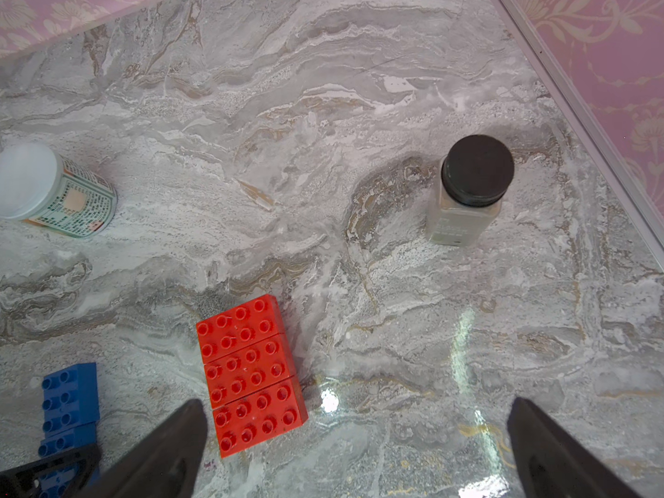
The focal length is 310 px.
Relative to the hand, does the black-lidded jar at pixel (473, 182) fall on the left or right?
right
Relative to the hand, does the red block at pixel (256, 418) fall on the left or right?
left
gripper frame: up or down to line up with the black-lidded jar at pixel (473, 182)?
up
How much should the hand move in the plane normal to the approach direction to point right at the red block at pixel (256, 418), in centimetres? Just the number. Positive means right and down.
[-7.4, 12.7]
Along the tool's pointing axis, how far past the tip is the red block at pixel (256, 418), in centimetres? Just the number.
9.0
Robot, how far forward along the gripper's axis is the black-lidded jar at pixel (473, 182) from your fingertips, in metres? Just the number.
0.127
